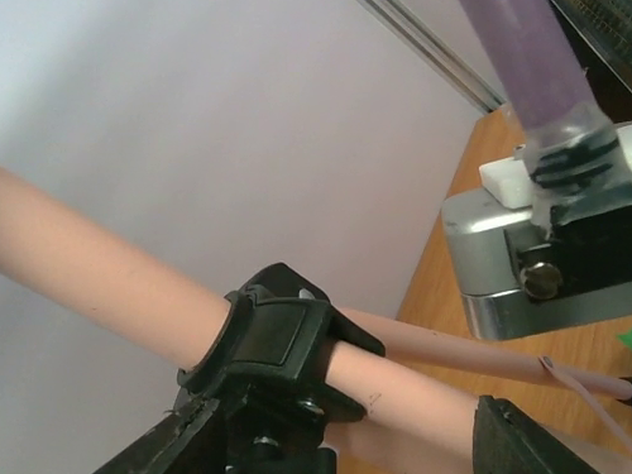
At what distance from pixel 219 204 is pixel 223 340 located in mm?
505

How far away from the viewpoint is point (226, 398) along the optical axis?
107 mm

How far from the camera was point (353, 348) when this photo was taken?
4.35 inches

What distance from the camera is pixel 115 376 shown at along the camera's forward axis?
52.1cm

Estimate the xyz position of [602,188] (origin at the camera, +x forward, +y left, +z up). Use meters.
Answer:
(0.071, -0.043, 0.007)

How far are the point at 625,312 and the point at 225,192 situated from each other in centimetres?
56.0

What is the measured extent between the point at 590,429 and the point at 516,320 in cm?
33.8

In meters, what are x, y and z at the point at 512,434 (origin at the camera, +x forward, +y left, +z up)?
(0.073, -0.030, -0.030)

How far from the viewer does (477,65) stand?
78.3 cm

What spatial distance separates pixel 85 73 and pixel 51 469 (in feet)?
1.362

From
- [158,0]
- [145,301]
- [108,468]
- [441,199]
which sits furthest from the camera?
[441,199]

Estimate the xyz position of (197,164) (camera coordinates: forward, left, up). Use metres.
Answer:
(0.603, 0.140, 0.086)

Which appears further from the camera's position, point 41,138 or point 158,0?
point 158,0

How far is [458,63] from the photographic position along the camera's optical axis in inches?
31.09

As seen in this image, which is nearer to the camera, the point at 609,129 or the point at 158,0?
the point at 609,129

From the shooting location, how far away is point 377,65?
750 millimetres

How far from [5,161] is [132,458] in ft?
1.796

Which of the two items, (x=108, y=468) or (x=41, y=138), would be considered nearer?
(x=108, y=468)

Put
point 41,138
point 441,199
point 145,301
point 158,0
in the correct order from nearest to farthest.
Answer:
point 145,301 < point 41,138 < point 158,0 < point 441,199

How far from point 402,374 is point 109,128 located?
1.783 feet

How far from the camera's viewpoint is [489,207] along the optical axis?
83 mm

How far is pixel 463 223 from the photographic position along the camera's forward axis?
0.273 ft

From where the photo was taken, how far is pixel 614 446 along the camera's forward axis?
0.323 metres
